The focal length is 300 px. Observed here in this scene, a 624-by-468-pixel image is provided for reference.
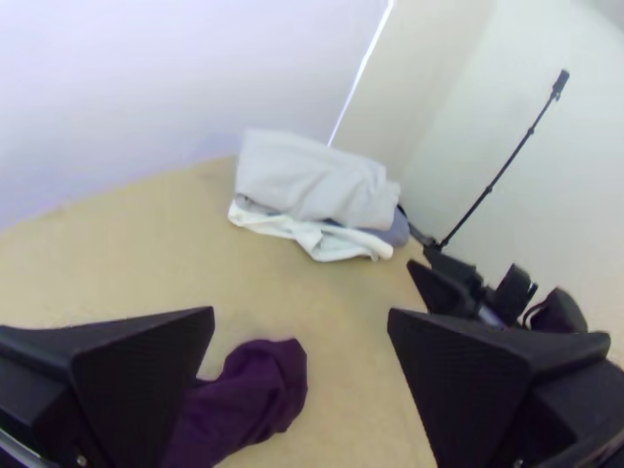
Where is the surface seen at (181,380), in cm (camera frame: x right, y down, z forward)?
(-3.9, 4.5, 7.7)

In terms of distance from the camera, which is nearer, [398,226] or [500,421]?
[500,421]

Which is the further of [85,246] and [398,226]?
[398,226]

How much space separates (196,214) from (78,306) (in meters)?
0.250

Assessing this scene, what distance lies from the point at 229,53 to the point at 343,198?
41.3 cm

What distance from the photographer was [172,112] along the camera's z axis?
22.16 inches

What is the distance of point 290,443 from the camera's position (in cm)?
28.8

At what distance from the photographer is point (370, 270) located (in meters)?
0.526

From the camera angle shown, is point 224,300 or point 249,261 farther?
point 249,261

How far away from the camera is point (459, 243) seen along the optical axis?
1748 mm

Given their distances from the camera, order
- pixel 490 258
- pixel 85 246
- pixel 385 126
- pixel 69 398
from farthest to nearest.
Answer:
1. pixel 490 258
2. pixel 385 126
3. pixel 85 246
4. pixel 69 398

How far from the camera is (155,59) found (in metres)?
0.446

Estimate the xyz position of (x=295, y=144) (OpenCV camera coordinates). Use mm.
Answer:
(-31, -170, 547)

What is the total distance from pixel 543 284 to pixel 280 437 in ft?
5.989

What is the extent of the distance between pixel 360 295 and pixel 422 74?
3.775 ft

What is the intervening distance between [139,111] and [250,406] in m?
0.569

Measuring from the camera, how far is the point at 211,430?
0.259 m

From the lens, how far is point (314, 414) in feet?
1.060

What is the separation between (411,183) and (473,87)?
756 millimetres

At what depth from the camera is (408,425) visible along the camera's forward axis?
344 mm

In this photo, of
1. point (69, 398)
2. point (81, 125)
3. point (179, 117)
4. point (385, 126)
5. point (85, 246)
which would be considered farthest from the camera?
point (385, 126)

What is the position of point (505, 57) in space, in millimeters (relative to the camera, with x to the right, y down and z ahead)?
(1084, -979, 1183)

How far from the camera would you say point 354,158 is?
588 millimetres
